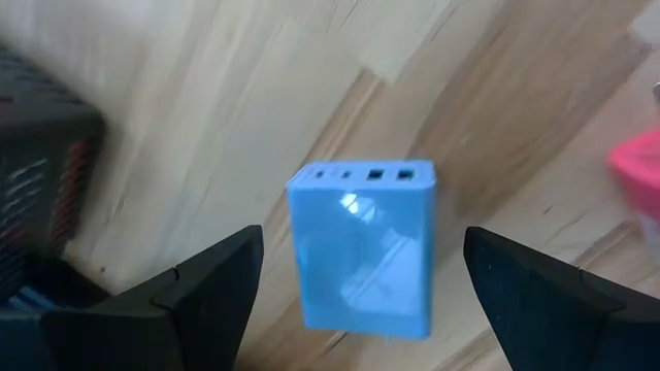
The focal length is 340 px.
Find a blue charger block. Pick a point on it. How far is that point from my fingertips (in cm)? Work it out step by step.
Where the fingertips would meet: pixel (362, 246), depth ≈ 11.0 cm
Blue charger block: pixel (361, 247), depth ≈ 10.5 cm
Forward = object depth − fingertip depth = 10.5 − 11.0 = -0.5 cm
Right of the fingertips ≈ -0.1 cm
Down from the fingertips ≈ -0.1 cm
Straight-line distance = √(forward² + right² + down²) = √((-0.5)² + (-0.1)² + (-0.1)²) = 0.5 cm
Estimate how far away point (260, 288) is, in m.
0.153
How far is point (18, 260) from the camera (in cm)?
14.4
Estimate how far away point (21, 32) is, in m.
0.135
